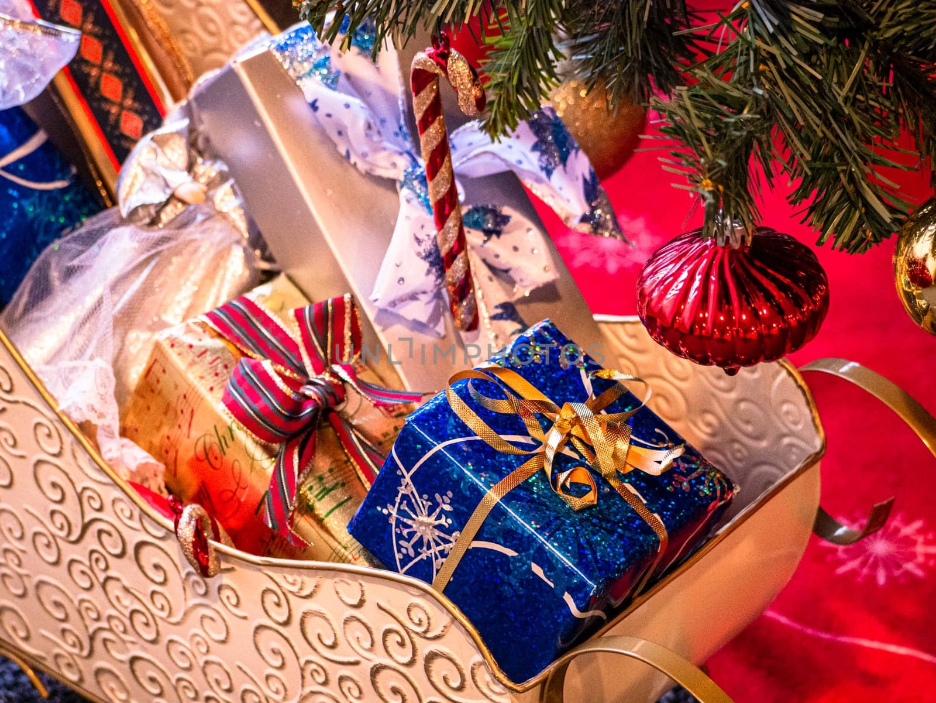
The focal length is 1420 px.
In camera coordinates, the gold gift box at pixel [240, 456] has a depth of 79.7 centimeters.
The estimated depth of the glitter candy cane from the camera is 80.1 centimeters.
Seen from the camera, the blue glitter gift box at pixel [532, 523] lies at a depth of 68.4 centimeters.
Between the silver wrapped package and the surface at [485, 491], the one lying at greater depth is the silver wrapped package.
The distance between the lens and the surface at [439, 292] is 84.9 centimeters.
The depth at the white and blue patterned bow at pixel [394, 157] is 84.9 centimeters.
In this image, the depth of the surface at [470, 194] is roughly 87.1 centimeters.
